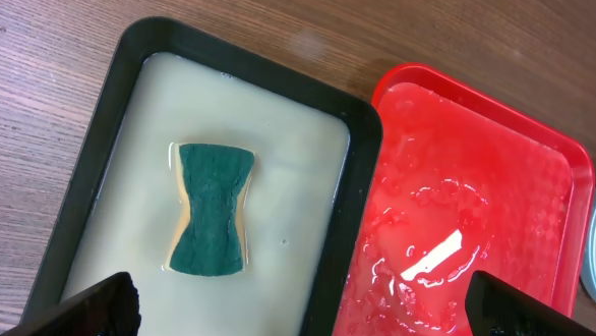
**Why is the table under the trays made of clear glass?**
It isn't glass; it looks like brown wood.

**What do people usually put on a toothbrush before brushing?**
Toothpaste.

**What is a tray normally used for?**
Holding or carrying things.

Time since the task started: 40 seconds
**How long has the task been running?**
40 seconds.

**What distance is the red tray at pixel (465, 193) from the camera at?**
About 0.323 m.

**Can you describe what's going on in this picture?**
Two trays sit side by side on a brown wood-grain surface, seen from above. One is pale with a black rim and holds a small dark green and cream item, while the other is red, shiny and dotted with what look like drops of liquid. Dark gripper fingers show at the bottom corners.

